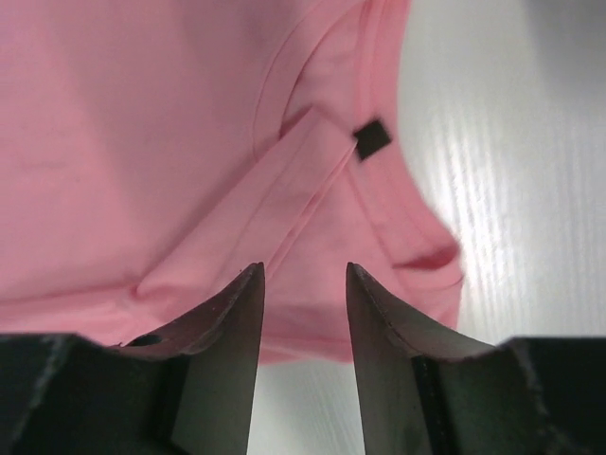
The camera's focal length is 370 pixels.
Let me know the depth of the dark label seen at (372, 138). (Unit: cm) 21.1
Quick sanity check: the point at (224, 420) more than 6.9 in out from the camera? No.
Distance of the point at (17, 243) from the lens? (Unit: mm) 275
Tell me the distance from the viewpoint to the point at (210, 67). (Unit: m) 0.214
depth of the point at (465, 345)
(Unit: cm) 6.7
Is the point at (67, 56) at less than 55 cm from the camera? Yes.
